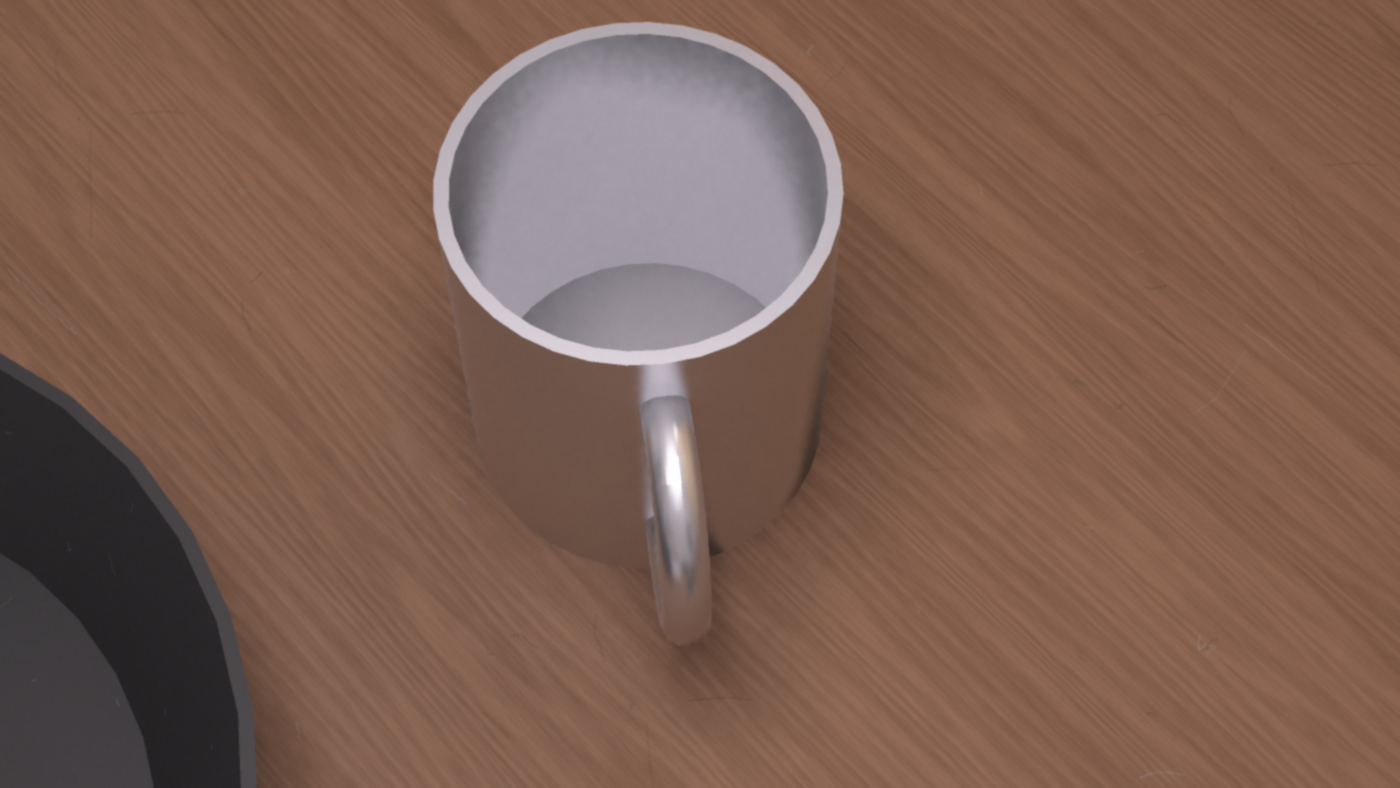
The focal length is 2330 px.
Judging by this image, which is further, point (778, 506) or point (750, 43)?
point (750, 43)

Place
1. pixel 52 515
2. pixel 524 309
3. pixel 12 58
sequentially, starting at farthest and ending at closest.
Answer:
pixel 12 58 > pixel 524 309 > pixel 52 515

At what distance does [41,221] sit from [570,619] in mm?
167

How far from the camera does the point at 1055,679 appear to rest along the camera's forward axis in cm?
50.4

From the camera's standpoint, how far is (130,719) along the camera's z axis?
494 mm

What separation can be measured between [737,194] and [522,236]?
4.9 cm

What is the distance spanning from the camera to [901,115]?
22.65 inches

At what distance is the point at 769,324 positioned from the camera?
44.0 centimetres

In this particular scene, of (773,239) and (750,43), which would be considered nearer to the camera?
(773,239)

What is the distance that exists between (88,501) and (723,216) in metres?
0.152

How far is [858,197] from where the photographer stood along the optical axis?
1.849 ft

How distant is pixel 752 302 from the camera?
0.545m

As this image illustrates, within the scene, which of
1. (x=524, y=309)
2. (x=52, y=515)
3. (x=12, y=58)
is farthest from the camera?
(x=12, y=58)

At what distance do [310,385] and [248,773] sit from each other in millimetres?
120

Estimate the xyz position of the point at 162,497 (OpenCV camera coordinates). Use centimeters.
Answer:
(-10.9, 2.1, 47.3)

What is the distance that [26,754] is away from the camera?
490 millimetres

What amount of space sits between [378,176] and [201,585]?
0.456ft

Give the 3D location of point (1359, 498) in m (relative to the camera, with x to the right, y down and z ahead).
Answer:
(0.149, 0.024, 0.525)

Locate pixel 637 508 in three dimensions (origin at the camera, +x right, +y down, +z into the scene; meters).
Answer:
(-0.013, 0.024, 0.490)

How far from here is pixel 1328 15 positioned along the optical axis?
0.590 m

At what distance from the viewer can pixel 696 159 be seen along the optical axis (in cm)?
50.9

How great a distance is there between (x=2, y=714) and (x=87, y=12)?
19.1 cm

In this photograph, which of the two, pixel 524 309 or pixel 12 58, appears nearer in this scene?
pixel 524 309
